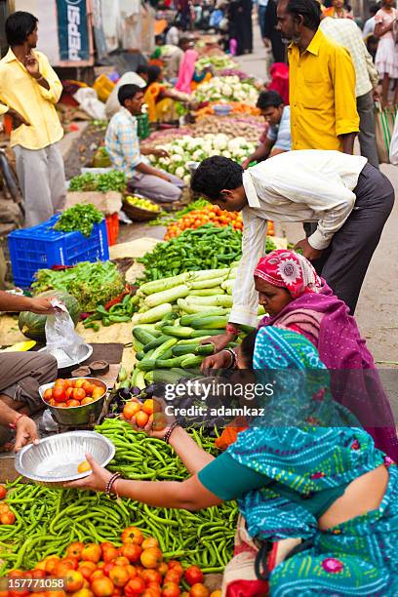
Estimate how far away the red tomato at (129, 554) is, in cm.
292.8
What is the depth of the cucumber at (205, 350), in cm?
454.3
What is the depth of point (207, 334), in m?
4.992
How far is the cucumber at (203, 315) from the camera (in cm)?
519.1
